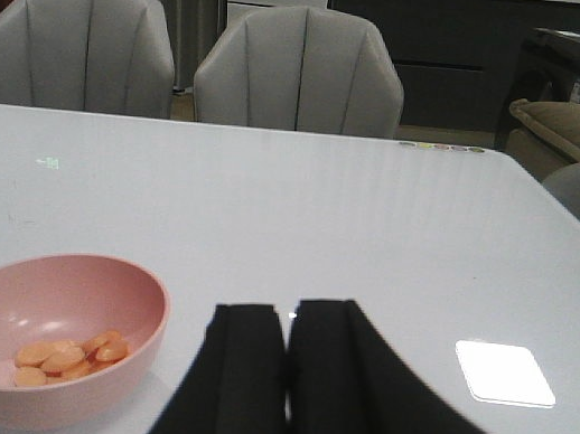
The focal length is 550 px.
Which is nearer to the camera, would you say: the spot at pixel (317,228) or the spot at pixel (110,92)?
the spot at pixel (317,228)

In terms of distance to the camera, which is greater: the spot at pixel (263,48) or the spot at pixel (136,189)?
the spot at pixel (263,48)

Nearer to camera: the spot at pixel (535,247), or the spot at pixel (63,32)?
the spot at pixel (535,247)

